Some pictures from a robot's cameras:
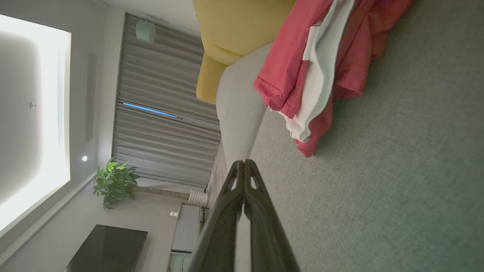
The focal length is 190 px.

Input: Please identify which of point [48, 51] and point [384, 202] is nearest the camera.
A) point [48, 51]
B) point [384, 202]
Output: B) point [384, 202]
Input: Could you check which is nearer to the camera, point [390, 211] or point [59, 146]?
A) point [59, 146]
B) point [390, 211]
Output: B) point [390, 211]
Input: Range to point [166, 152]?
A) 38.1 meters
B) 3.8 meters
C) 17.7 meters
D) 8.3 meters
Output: B) 3.8 meters
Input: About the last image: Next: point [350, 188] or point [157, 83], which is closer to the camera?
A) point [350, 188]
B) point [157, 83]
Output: A) point [350, 188]
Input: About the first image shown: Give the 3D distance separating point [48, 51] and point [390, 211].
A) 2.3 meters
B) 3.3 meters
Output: B) 3.3 meters
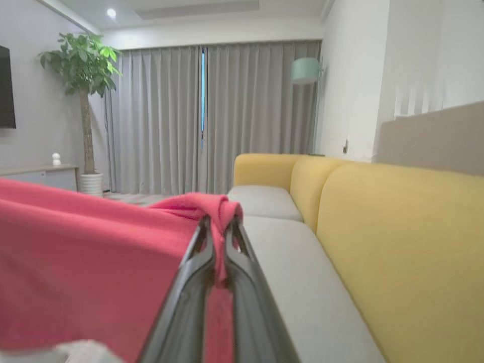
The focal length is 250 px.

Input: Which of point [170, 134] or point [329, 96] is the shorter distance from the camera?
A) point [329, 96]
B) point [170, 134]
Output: A) point [329, 96]
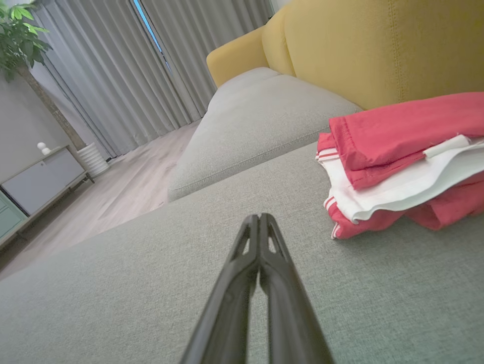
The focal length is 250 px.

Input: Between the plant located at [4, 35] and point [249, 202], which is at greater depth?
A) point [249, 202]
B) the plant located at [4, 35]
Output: B) the plant located at [4, 35]
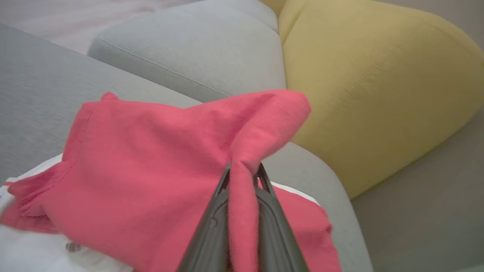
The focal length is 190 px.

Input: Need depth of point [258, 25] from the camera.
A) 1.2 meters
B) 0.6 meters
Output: A) 1.2 meters
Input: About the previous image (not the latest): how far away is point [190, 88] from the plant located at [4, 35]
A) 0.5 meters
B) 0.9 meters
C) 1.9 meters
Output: C) 1.9 meters
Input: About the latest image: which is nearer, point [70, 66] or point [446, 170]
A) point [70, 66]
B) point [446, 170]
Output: A) point [70, 66]
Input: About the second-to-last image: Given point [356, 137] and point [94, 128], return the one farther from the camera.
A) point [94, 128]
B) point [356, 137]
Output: A) point [94, 128]
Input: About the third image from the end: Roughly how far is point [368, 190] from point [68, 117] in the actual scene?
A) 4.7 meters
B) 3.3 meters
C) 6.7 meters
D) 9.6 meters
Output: B) 3.3 meters
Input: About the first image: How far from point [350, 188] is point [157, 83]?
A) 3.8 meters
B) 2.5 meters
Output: A) 3.8 meters
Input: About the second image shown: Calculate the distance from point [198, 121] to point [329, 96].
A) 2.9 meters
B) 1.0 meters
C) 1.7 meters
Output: C) 1.7 meters
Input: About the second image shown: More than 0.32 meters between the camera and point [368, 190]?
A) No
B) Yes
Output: B) Yes
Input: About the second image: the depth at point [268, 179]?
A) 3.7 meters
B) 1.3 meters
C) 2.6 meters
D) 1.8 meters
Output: C) 2.6 meters
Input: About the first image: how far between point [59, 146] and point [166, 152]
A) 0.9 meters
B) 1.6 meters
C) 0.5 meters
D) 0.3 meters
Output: B) 1.6 meters
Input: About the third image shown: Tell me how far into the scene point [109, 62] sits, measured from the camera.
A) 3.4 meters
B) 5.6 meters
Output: A) 3.4 meters
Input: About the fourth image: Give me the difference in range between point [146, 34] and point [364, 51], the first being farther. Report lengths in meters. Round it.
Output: 0.1 meters
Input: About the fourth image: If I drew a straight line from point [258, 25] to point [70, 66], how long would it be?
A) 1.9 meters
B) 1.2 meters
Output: B) 1.2 meters
